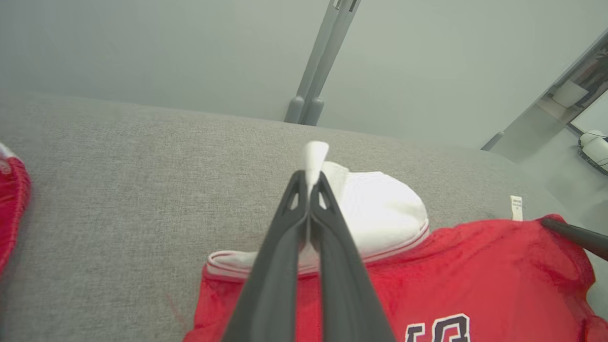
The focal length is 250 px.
depth to the spot at x=499, y=211:
0.346 m.
the spot at x=437, y=37 camera distance:
0.590 m.
the grey post at pixel x=326, y=45 vs the pale wall at pixel x=127, y=36 nearer:
The pale wall.
sensor-to-spot at x=487, y=37 distance:
0.629 m.
the spot at x=492, y=138 depth:
1.012 m.
estimated depth of the spot at x=569, y=101:
3.039 m.
